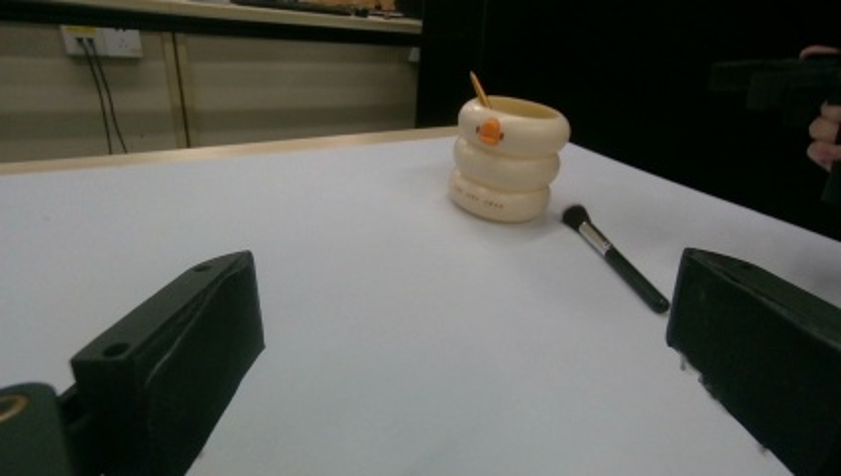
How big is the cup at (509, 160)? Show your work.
Actual span ≈ 9.8 cm
Edge pixels: (454, 149), (559, 170)
Apparent span = √((559 − 454)² + (170 − 149)²) = 107 px
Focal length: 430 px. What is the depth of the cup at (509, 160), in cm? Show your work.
Depth = focal length × actual span ÷ apparent span = 430 × 9.8 ÷ 107 = 39.4 cm
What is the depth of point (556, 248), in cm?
37.7
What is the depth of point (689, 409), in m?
0.235
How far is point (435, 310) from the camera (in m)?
0.281
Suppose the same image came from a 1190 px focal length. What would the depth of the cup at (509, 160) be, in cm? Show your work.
Depth = focal length × actual span ÷ apparent span = 1190 × 9.8 ÷ 107 = 109.0 cm
